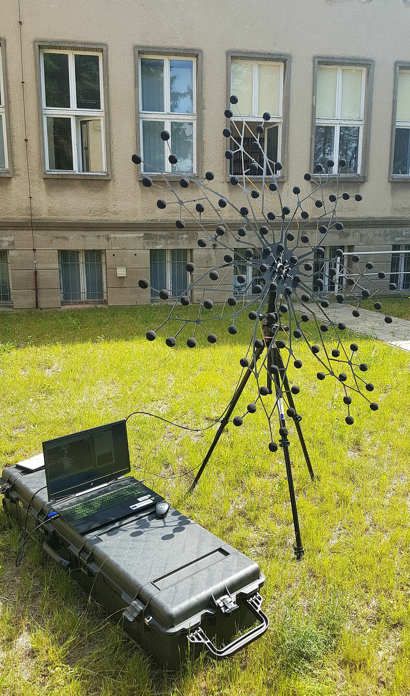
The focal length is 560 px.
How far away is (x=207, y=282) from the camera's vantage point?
11445 mm

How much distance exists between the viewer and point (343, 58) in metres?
11.8

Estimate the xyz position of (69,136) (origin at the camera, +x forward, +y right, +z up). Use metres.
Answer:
(11.05, -2.70, 4.21)

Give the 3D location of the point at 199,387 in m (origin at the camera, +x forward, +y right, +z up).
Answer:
(6.16, -0.06, -0.43)

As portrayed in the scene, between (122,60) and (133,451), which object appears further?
(122,60)

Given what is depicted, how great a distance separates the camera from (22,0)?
10156 millimetres

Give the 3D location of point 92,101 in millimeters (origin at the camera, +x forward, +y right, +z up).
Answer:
(11016, -2226, 4875)

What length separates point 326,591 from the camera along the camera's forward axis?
3.00 meters

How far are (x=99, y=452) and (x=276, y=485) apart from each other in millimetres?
1429

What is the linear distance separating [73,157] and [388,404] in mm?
8285

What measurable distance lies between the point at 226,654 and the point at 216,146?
10.7 metres

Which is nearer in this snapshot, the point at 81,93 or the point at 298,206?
the point at 298,206

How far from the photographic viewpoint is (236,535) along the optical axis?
3.49m

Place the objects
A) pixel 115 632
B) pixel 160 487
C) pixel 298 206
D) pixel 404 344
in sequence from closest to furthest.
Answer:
1. pixel 115 632
2. pixel 298 206
3. pixel 160 487
4. pixel 404 344

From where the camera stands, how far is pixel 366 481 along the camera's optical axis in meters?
4.21

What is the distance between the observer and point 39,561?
3.19 meters

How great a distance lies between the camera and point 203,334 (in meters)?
8.62

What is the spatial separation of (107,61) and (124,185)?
231 cm

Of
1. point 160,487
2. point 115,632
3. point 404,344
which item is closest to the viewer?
point 115,632

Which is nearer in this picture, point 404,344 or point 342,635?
point 342,635

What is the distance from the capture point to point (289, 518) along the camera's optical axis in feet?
12.2

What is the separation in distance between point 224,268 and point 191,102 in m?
3.51

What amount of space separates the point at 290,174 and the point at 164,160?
2.69 meters
